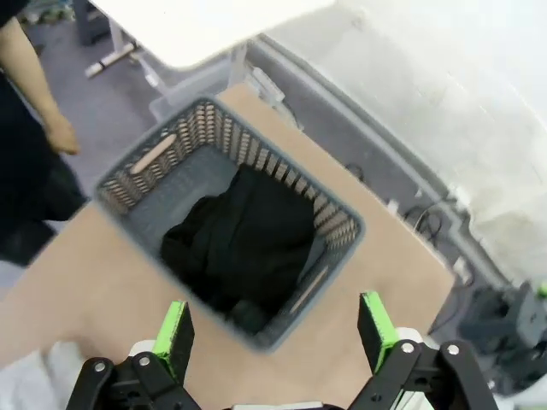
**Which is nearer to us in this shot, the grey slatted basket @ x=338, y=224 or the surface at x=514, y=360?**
Going with the grey slatted basket @ x=338, y=224.

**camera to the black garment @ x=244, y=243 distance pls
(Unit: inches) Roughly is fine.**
About 14 in from the camera.

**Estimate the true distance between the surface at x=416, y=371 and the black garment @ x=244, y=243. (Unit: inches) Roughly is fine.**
~11 in

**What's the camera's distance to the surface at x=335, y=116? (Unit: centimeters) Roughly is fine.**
Close to 170 cm.

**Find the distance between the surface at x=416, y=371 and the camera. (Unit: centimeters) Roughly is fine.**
Approximately 9 cm.

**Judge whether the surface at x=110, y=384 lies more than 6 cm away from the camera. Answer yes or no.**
yes

